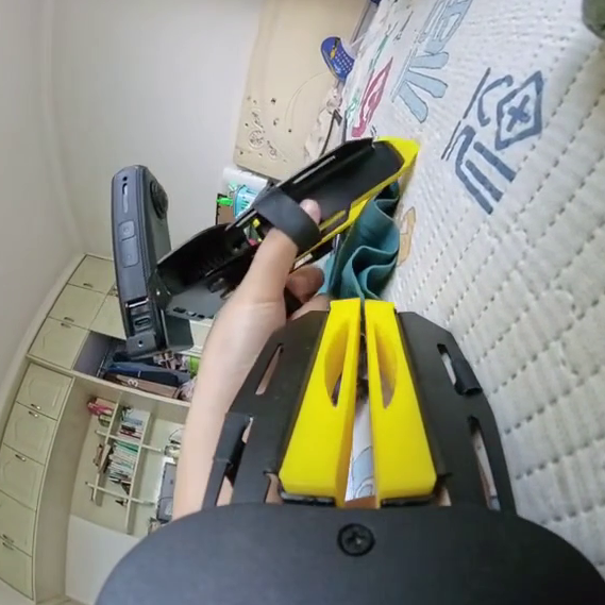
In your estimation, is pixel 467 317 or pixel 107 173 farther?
pixel 107 173

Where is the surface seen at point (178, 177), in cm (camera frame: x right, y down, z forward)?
(-170.1, -164.7, 370.4)

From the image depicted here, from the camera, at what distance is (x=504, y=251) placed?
0.442 ft

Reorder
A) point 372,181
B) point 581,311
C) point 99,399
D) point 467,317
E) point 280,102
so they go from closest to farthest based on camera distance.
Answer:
1. point 581,311
2. point 467,317
3. point 372,181
4. point 280,102
5. point 99,399

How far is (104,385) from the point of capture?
356.3cm

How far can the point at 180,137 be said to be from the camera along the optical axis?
3309mm

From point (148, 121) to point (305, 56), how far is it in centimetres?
206.4

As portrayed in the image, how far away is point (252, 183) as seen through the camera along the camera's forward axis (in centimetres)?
344.1

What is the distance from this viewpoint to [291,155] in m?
3.17

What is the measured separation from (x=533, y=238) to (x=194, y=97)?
12.864ft

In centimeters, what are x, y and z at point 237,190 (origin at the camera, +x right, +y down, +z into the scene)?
(-80.6, -132.7, 347.5)

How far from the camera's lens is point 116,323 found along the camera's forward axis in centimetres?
413.5

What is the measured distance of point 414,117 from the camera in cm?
31.5

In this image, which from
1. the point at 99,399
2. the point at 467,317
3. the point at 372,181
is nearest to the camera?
the point at 467,317

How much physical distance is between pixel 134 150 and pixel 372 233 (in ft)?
14.19

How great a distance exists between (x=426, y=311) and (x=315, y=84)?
3.21 m

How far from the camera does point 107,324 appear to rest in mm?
4106

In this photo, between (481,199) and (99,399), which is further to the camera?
(99,399)

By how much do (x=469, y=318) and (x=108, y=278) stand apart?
5648 mm

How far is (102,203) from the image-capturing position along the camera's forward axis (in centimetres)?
398.8

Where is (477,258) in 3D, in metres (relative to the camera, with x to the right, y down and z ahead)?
(0.104, -0.027, 0.158)

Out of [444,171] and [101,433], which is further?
[101,433]

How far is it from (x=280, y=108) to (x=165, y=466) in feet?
15.35
